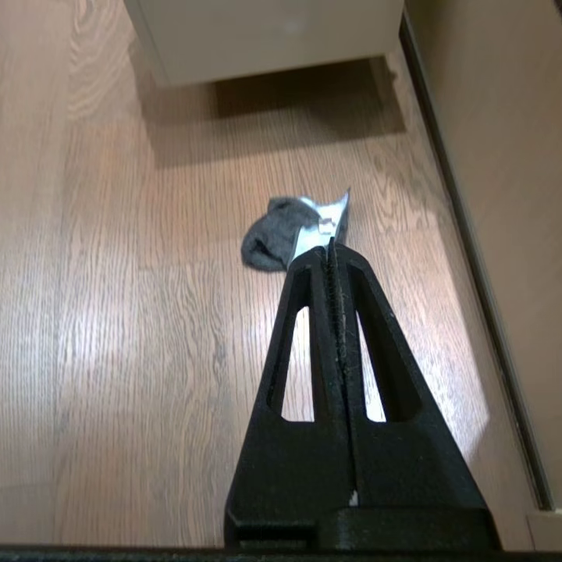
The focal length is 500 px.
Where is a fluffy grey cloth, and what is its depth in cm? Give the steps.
Pixel: (270, 239)
Opposite edges: (255, 268), (299, 201)
Size in pixels = √((299 - 255)² + (268 - 201)²) = 80 px
Physical size ≈ 12.0 cm
Depth = focal length × physical size / size in pixels = 500 × 12.0 / 80 = 75.0 cm
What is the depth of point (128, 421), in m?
0.682
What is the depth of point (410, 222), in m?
0.769
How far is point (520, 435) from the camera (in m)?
0.647
